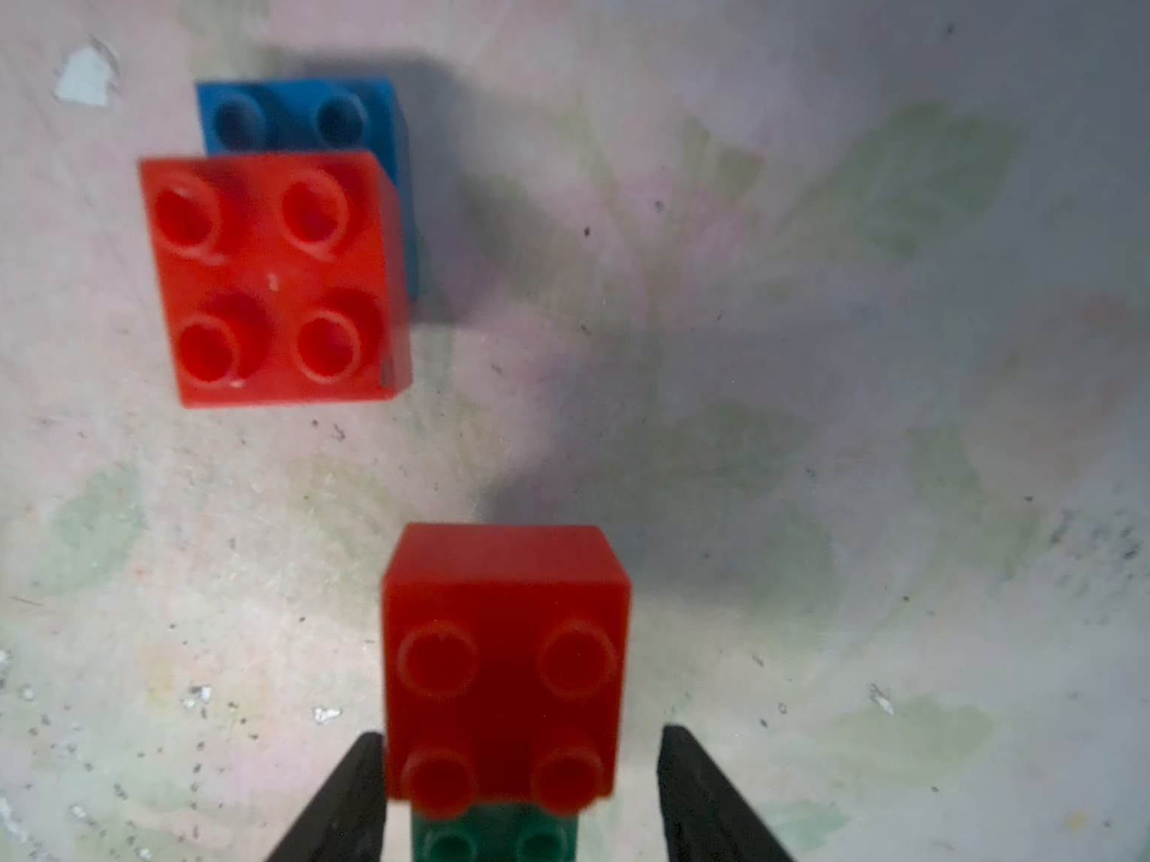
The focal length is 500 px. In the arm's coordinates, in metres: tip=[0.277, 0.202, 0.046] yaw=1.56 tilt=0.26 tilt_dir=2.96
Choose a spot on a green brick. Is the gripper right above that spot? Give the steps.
Green brick: pixel (501, 833)
Going straight down, the gripper lands at: (505, 639)
Gap right in the picture ≈ -0.002 m
Gap up in the picture ≈ -0.010 m
Picture right, in the arm's axes = (cos(yaw), sin(yaw)) = (cos(1.56), sin(1.56)) = (0.011, 1.000)
Picture up, in the arm's axes = (-sin(yaw), cos(yaw)) = (-1.000, 0.011)
Move = gap right · picture right + gap up · picture up = -0.002 · (0.011, 1.000) + (-0.010) · (-1.000, 0.011) = (0.010, -0.002) m
Goal = tip + move = (0.277, 0.202) + (0.010, -0.002) = (0.287, 0.200) m
Length of the move = √(0.010² + (-0.002)²) = 0.010 m
Lined up (within 0.02 m)? 0.010 < 0.02, so yes
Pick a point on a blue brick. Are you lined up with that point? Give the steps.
Blue brick: pixel (307, 114)
Going straight down, the gripper lands at: (505, 639)
Gap right in the picture ≈ -0.034 m
Gap up in the picture ≈ 0.103 m
Picture right, in the arm's axes = (cos(yaw), sin(yaw)) = (cos(1.56), sin(1.56)) = (0.011, 1.000)
Picture up, in the arm's axes = (-sin(yaw), cos(yaw)) = (-1.000, 0.011)
Move = gap right · picture right + gap up · picture up = -0.034 · (0.011, 1.000) + 0.103 · (-1.000, 0.011) = (-0.103, -0.033) m
Goal = tip + move = (0.277, 0.202) + (-0.103, -0.033) = (0.174, 0.169) m
Length of the move = √((-0.103)² + (-0.033)²) = 0.108 m
Lined up (within 0.02 m)? 0.108 ≥ 0.02, so no
